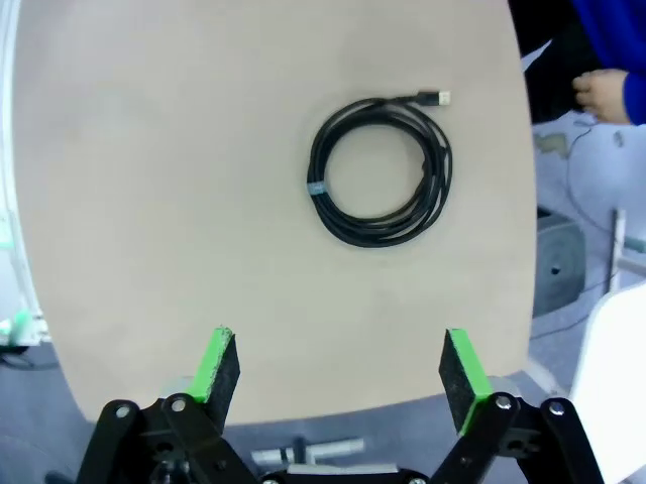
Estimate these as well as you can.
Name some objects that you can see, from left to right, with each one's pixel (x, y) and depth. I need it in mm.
1. coiled black cable: [423, 210]; 346 mm
2. white chair: [608, 393]; 465 mm

